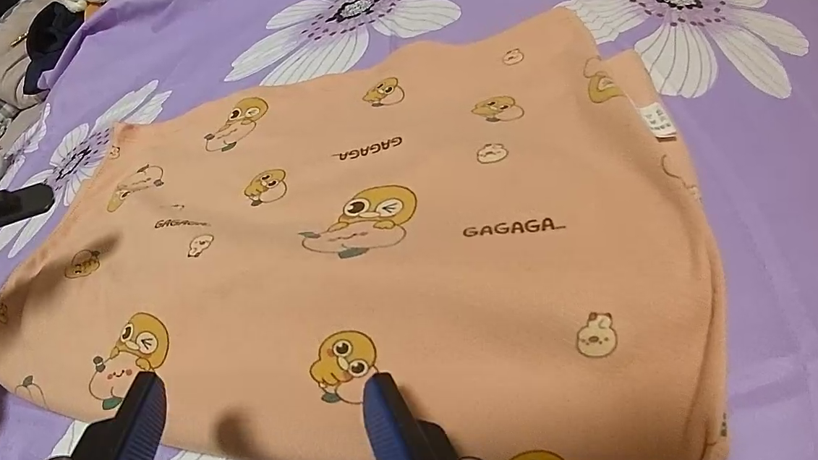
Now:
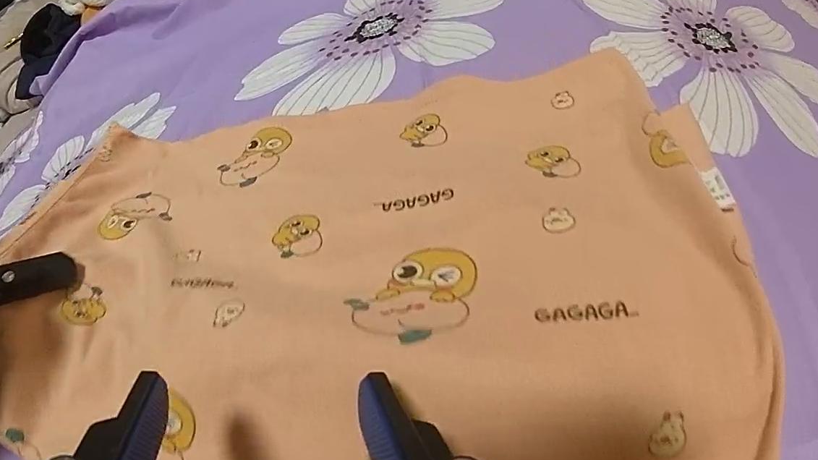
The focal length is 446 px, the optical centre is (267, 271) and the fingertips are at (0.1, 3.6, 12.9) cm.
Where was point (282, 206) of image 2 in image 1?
[255, 164]
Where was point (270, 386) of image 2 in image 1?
[232, 302]
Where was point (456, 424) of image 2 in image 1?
[384, 323]
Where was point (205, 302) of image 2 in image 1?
[182, 240]
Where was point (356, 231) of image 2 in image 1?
[315, 178]
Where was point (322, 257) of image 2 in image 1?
[285, 202]
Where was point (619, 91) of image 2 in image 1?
[566, 44]
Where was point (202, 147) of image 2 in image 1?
[191, 122]
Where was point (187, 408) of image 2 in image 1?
[162, 328]
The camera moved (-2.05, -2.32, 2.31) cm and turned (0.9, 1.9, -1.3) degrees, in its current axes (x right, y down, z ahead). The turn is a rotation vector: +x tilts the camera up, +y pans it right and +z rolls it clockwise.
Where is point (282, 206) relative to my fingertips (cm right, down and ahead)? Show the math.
Same point in image 1: (255, 164)
Lens distortion: small
Corrected for the turn = (255, 164) rotated by (-0.9, -1.9, 1.3) degrees = (243, 171)
Shift in x = 243 - 282 = -39 px
Pixels from centre = 243 - 267 = -24 px
Depth = (focal length * move right - pixels from centre * move ahead) / shift = (446 * (-2.05) - (-24) * 2.31) / (-39) = (-914.3 - (-55.44)) / (-39) = -858.86 / (-39) = 22.0 cm
Right of the camera = (x - centre x) * depth / focal length = (282 - 267) * 22.0 / 446 = 0.7 cm
Down from the camera = (y - centre y) * depth / focal length = (206 - 271) * 22.0 / 446 = -3.2 cm
Offset = (right, down, depth) - fingertips = (0.7, -3.2, 22.0) - (0.1, 3.6, 12.9) = (0.6, -6.8, 9.1) cm
Between the fingers? no
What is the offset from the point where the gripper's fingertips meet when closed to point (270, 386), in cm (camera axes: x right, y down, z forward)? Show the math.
Same point in image 1: (232, 302)
Lens distortion: small
Corrected for the turn = (232, 302) rotated by (-0.9, -1.9, 1.3) degrees = (216, 308)
Shift in y = 308 - 386 = -78 px
Pixels from centre = 308 - 271 = 37 px
Depth = (focal length * move down - pixels from centre * move ahead) / shift = (446 * (-2.32) - 37 * 2.31) / (-78) = (-1034.72 - 85.47) / (-78) = -1120.19 / (-78) = 14.4 cm
Right of the camera = (x - centre x) * depth / focal length = (270 - 267) * 14.4 / 446 = 0.1 cm
Down from the camera = (y - centre y) * depth / focal length = (386 - 271) * 14.4 / 446 = 3.7 cm
Offset = (right, down, depth) - fingertips = (0.1, 3.7, 14.4) - (0.1, 3.6, 12.9) = (0.0, 0.1, 1.5) cm
Between the fingers? maybe
